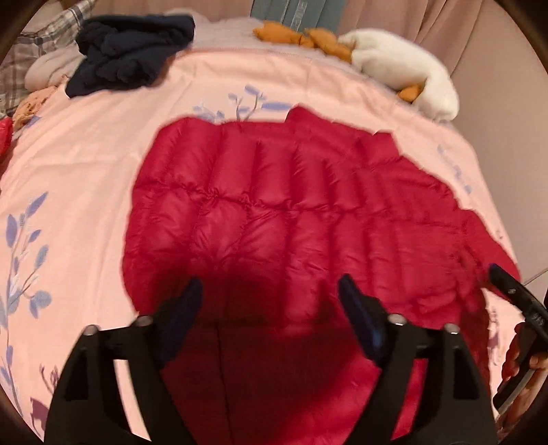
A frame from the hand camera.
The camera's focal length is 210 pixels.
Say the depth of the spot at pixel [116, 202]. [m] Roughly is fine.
It's about 0.17 meters away.
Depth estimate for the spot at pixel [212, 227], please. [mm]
136 millimeters from the camera.
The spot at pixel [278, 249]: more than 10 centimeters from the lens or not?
yes
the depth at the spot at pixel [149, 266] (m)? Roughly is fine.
Approximately 0.11 meters.
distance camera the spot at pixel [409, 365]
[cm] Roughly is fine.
Estimated at 4 centimeters.
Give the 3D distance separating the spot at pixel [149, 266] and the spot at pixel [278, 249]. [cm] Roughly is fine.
About 9 centimeters, straight-line.
